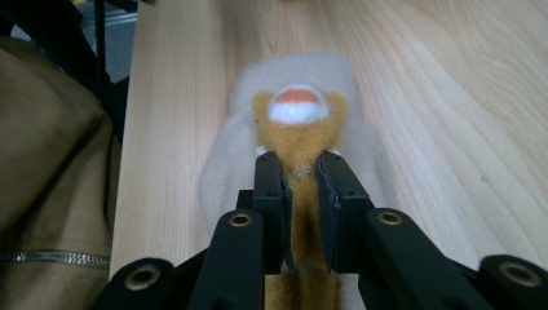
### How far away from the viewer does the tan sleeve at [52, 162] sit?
20.7 cm

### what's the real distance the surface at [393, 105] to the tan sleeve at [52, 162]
25.1 cm

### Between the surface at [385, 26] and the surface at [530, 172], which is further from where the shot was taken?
The surface at [385, 26]

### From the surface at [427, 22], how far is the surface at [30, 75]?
32.4 cm

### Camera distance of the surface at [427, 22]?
22.0 cm

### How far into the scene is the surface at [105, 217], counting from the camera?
20.9 cm

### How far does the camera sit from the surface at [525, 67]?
19.3 cm

